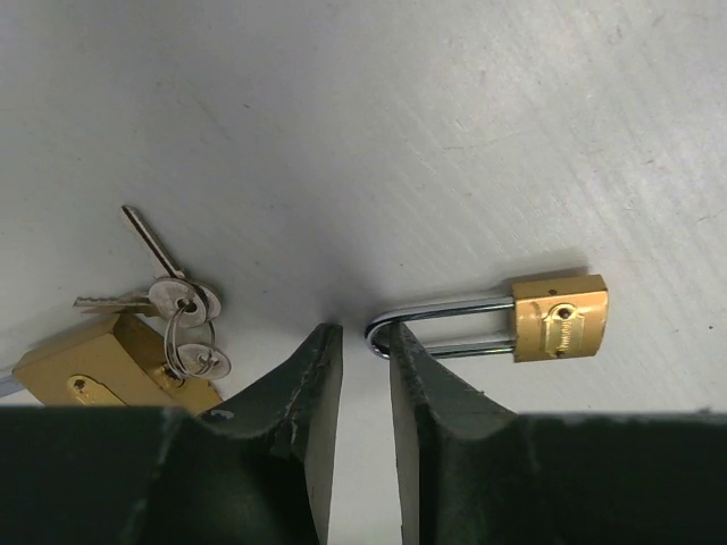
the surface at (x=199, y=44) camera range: 9.3 cm
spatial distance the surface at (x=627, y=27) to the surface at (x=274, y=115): 7.8 cm
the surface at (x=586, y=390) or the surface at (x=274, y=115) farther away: The surface at (x=586, y=390)
